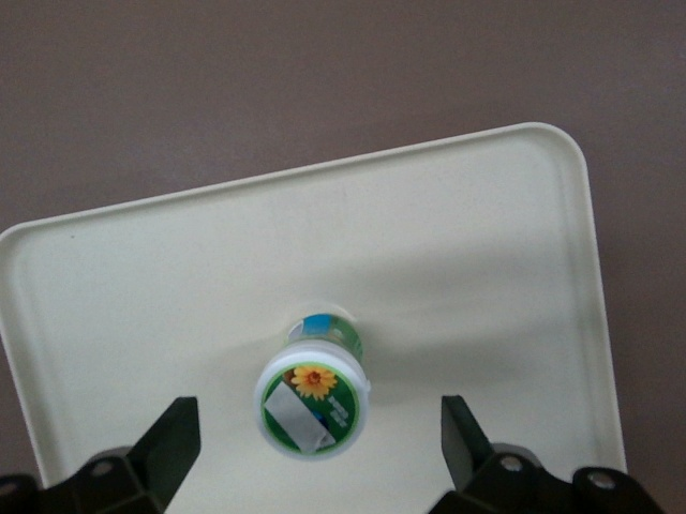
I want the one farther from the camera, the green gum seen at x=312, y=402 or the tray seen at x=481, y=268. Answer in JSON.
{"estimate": "tray"}
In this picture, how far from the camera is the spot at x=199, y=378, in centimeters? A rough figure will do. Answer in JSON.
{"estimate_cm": 28}
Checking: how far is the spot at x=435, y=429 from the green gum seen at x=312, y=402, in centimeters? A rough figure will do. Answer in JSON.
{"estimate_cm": 12}
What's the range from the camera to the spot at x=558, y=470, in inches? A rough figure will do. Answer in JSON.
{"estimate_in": 11}
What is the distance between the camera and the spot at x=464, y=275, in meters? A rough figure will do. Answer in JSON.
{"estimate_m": 0.27}
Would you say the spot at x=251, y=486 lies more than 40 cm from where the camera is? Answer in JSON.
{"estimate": false}
